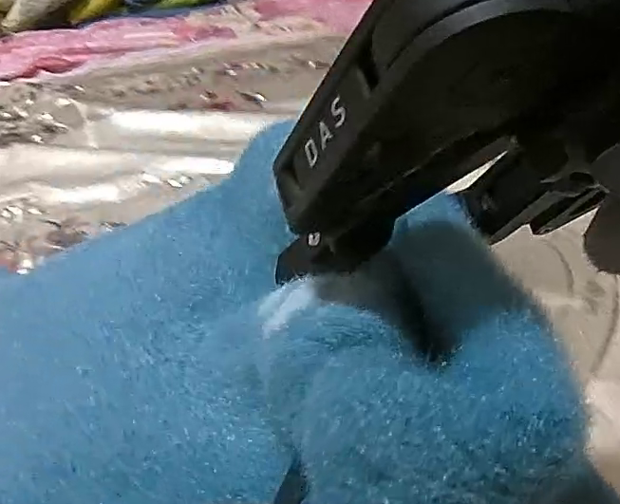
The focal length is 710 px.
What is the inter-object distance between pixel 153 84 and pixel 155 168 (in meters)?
0.236

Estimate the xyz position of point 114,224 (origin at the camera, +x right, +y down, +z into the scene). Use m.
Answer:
(-0.143, -0.021, 0.505)

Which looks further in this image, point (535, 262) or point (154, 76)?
point (154, 76)

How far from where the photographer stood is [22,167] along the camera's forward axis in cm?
58.4

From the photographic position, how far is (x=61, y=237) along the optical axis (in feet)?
1.594

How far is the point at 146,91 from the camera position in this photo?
2.467 ft

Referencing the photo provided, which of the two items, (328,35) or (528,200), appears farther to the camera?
(328,35)

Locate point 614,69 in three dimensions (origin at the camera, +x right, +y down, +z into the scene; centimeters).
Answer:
(5.4, -3.4, 11.7)

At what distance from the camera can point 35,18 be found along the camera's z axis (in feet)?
4.770

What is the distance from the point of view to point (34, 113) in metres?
0.691

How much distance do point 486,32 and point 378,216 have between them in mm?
67

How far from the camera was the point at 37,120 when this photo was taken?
2.212ft

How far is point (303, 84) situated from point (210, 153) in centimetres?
21.6

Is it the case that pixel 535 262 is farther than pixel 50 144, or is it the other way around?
pixel 50 144

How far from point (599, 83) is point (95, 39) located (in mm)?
1021

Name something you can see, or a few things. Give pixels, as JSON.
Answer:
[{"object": "fuzzy teal-blue sock", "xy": [107, 375]}]

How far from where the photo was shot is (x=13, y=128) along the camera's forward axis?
2.162 feet

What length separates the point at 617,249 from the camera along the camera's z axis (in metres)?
0.153
